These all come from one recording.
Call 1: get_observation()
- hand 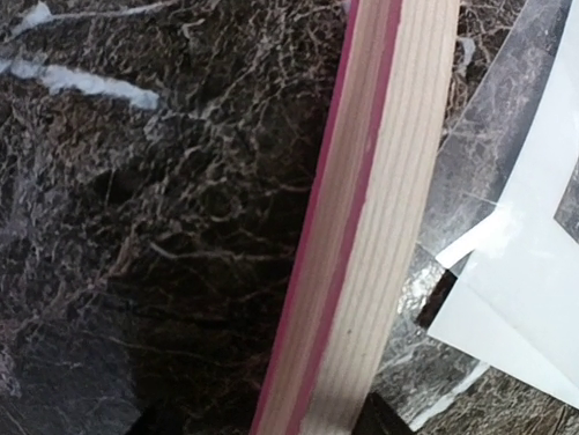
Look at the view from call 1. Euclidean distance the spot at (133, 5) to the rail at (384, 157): 69 mm
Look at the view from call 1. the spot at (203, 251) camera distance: 93 mm
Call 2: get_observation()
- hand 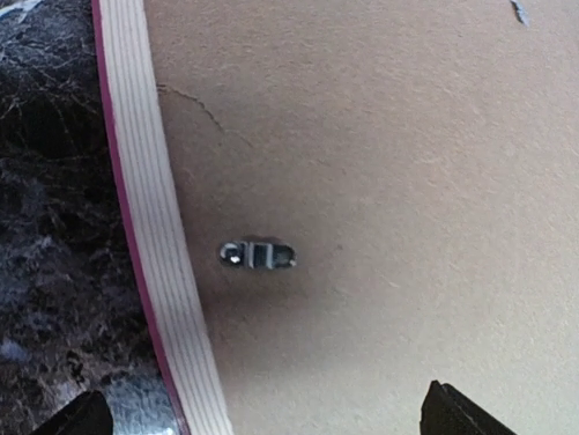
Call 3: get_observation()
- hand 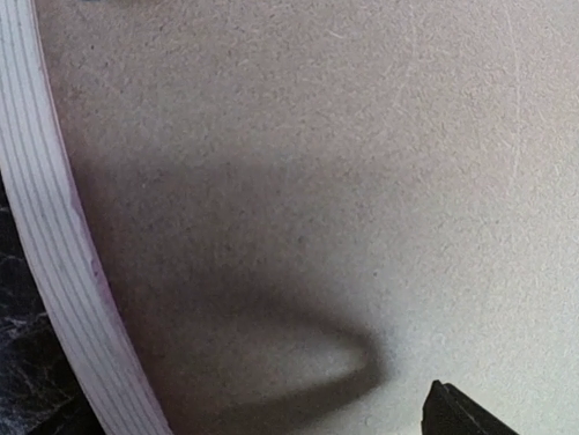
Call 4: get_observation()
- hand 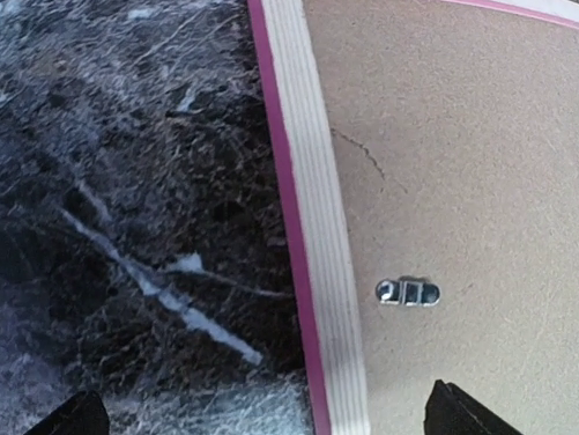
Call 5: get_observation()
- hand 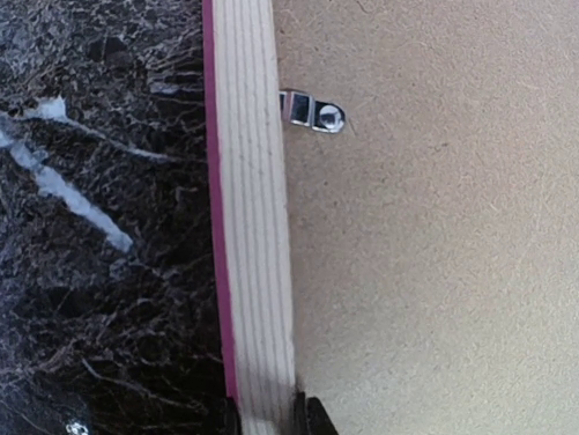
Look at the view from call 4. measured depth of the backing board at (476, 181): 150 mm
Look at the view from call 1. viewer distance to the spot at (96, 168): 86 mm
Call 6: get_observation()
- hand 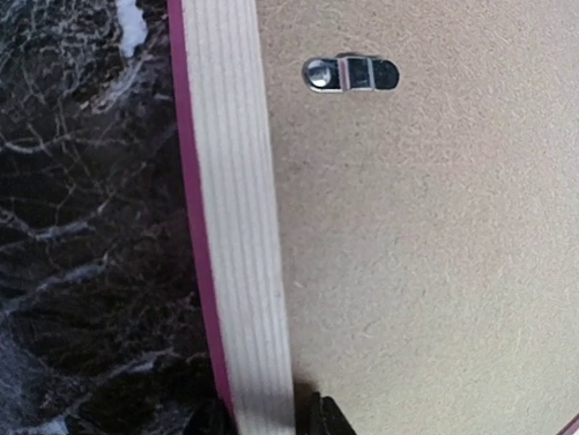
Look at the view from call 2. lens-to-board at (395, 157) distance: 155 mm
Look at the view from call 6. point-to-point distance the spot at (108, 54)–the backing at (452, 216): 104 mm
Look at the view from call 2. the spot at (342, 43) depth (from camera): 148 mm
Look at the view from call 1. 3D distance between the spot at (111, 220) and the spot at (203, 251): 24 mm
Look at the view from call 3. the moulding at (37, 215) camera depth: 74 mm
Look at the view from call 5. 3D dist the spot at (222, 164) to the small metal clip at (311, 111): 32 mm
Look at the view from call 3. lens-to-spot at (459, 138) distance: 113 mm
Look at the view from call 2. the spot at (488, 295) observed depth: 175 mm
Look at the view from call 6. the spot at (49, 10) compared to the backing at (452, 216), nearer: The spot at (49, 10)
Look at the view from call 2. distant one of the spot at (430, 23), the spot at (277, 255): The spot at (430, 23)
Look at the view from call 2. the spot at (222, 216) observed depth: 123 mm
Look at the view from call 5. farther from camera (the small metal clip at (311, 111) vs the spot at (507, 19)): The spot at (507, 19)
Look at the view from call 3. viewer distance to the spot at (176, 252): 91 mm
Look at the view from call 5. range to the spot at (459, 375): 119 mm
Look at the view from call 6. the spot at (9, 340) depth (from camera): 74 mm
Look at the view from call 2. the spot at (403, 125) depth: 158 mm
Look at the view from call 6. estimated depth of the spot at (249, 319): 84 mm
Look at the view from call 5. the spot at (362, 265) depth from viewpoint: 108 mm
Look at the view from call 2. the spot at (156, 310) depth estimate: 116 mm
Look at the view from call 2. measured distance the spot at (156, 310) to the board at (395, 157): 106 mm
